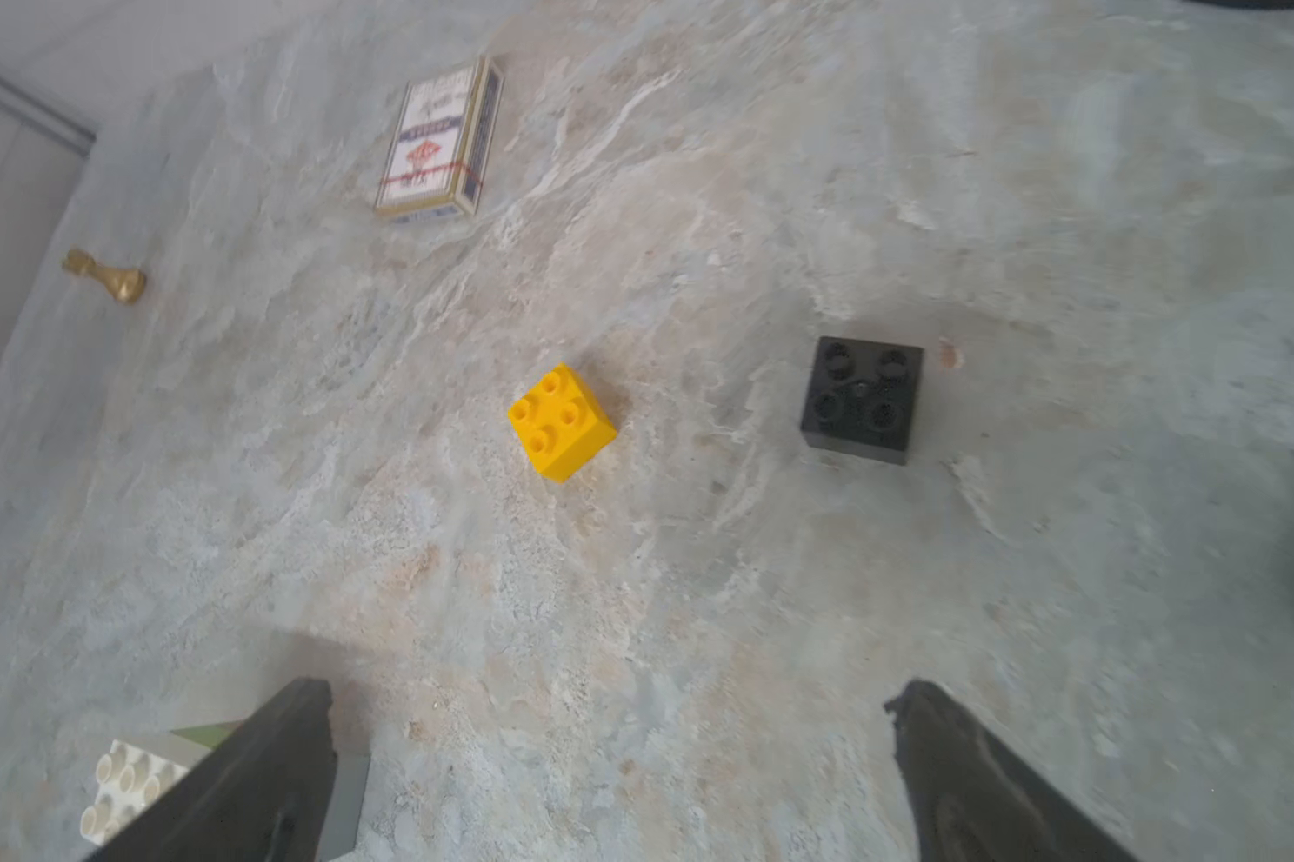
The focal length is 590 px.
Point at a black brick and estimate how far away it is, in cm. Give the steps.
Position in the image: (862, 400)
Endpoints: (851, 453), (871, 341)
Size in the image = √((871 − 851)² + (453 − 341)²) = 114 px
True size ≈ 3.5 cm
Depth = focal length × true size ÷ size in the image = 590 × 3.5 ÷ 114 = 18.1 cm
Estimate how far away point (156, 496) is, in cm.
38.4
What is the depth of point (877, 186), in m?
0.229
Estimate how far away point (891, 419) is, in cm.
18.2
